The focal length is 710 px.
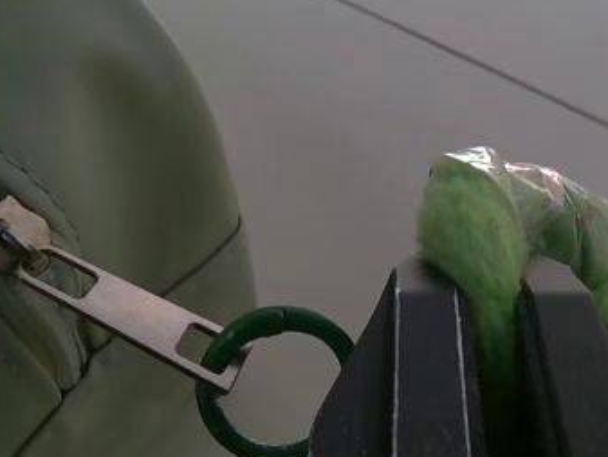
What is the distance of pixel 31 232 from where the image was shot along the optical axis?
120 millimetres

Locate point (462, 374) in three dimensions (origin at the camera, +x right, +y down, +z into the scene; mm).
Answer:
(15, 13, 64)

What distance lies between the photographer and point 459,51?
0.30 m

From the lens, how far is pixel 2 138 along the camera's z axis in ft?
0.41

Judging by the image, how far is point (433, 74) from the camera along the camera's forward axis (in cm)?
29.5

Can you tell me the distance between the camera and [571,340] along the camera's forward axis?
67mm

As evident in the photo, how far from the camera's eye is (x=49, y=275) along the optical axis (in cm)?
12.4

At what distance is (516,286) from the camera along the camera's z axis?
0.251ft

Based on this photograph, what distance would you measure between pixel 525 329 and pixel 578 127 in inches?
8.77

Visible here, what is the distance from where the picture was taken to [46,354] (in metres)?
0.12

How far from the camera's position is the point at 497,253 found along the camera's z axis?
7.7cm

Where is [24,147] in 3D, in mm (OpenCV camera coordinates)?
(-47, -14, 127)

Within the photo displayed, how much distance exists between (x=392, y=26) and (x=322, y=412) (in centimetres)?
27.5

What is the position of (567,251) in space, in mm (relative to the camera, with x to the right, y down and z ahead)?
(36, 3, 94)
